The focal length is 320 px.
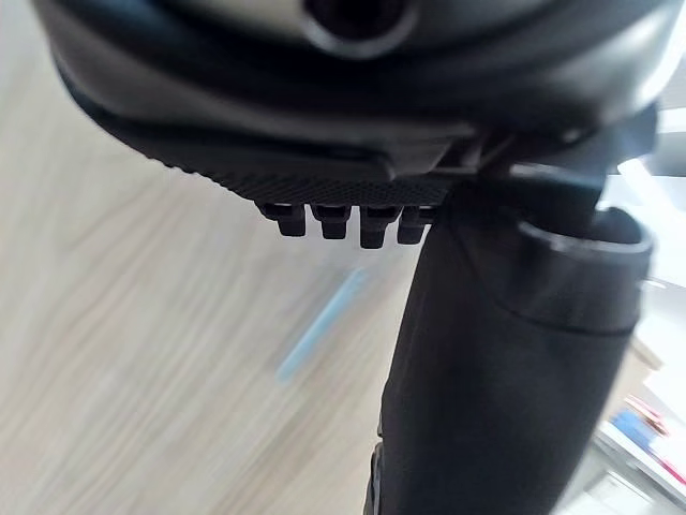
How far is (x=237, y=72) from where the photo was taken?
4.4 centimetres

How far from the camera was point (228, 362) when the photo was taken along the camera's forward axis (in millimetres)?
316

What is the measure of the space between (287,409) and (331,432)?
0.229 feet

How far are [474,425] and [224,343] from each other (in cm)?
29.3

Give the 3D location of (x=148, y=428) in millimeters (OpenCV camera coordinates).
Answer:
(-200, 148, 306)

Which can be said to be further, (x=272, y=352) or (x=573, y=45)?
(x=272, y=352)

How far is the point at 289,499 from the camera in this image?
1.345ft

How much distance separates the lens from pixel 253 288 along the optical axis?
300 millimetres

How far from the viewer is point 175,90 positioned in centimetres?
4.7

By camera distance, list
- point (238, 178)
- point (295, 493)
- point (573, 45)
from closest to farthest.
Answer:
point (573, 45) < point (238, 178) < point (295, 493)

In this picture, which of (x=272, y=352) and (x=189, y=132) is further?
(x=272, y=352)

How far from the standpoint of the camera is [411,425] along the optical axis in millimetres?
71

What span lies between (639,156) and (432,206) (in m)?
0.040

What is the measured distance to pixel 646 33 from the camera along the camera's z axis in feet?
0.118

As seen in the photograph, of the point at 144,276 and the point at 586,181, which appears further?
the point at 144,276

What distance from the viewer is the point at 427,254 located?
0.220 feet

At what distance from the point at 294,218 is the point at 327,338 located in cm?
22.2

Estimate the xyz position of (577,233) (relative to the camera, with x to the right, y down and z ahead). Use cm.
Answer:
(3.5, -0.6, 5.1)

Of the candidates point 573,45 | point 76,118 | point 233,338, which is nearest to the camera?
point 573,45

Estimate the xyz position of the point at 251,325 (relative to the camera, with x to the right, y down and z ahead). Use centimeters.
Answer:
(-10.3, 5.0, 31.2)

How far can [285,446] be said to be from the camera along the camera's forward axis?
378 mm

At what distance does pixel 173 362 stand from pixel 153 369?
1.7cm
